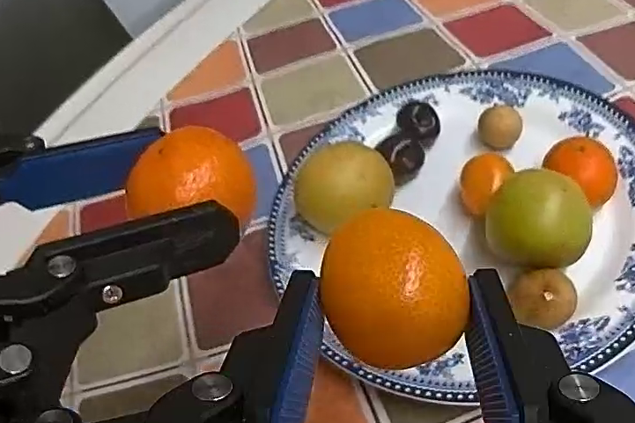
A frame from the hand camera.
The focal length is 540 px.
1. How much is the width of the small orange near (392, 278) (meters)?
Looks like 0.032 m.
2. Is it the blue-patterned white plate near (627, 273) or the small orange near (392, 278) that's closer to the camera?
Closer: the small orange
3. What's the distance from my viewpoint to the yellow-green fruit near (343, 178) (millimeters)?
Roughly 257 mm.
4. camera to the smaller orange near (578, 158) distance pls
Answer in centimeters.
25.8 cm.
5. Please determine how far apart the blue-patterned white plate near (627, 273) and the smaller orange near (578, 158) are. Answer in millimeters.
They're about 62 mm apart.
